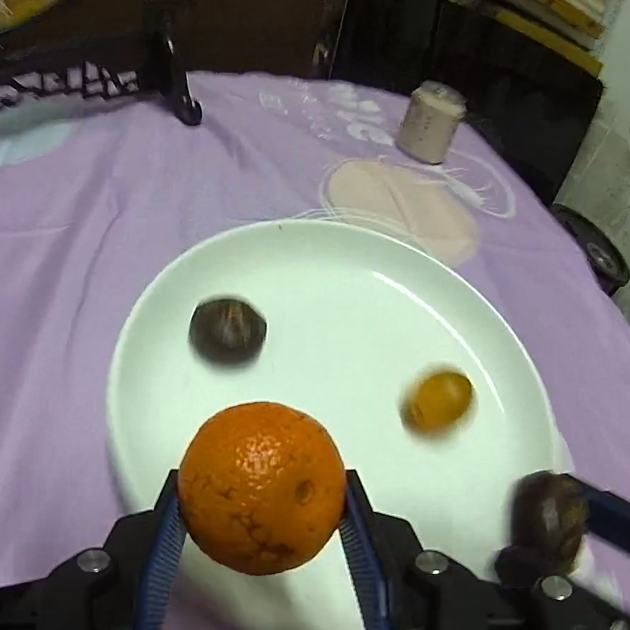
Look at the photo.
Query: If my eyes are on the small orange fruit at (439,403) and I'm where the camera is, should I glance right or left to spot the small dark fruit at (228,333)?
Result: left
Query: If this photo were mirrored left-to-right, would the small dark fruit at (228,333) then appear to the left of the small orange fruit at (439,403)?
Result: no
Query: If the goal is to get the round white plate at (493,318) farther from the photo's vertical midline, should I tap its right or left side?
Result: left
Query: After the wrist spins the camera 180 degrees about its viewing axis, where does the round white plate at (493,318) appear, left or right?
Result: left
